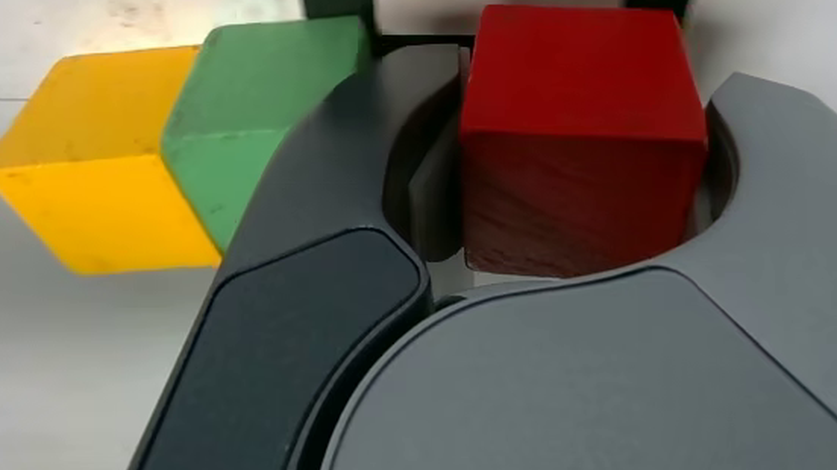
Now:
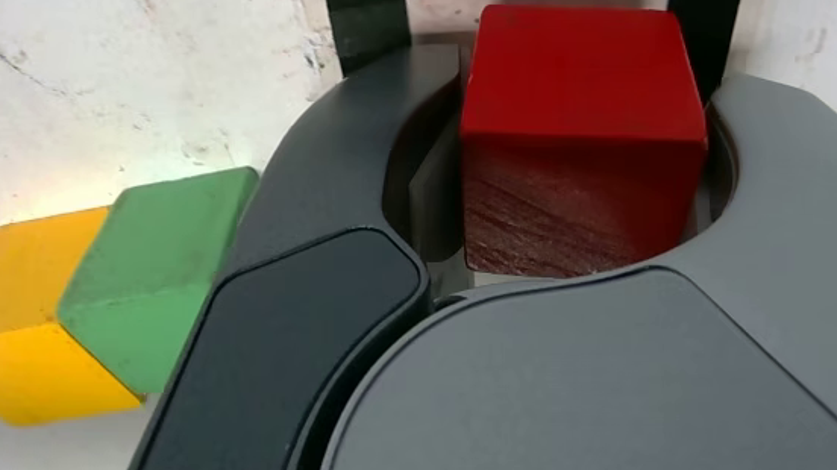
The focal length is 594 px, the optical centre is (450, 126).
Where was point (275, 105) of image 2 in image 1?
out of view
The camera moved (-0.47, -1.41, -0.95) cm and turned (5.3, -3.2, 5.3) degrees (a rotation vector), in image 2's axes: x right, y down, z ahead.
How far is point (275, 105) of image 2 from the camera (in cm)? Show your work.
Match in image 1: out of view, so can't triangulate
Depth ≈ 15.0 cm
